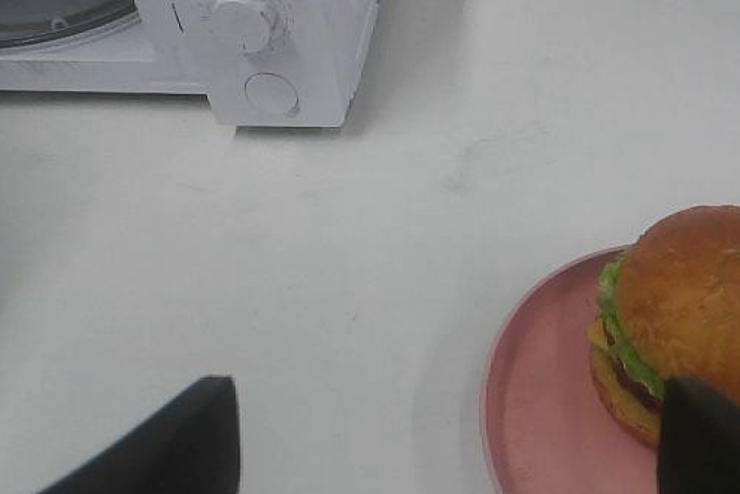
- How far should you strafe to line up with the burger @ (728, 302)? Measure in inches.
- Something like 4.6 in right.
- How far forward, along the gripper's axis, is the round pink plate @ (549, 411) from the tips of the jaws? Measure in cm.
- Roughly 22.7 cm.
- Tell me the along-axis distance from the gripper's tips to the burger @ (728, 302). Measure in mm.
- Close to 174 mm.
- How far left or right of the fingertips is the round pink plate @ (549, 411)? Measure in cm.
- Close to 5.6 cm right.
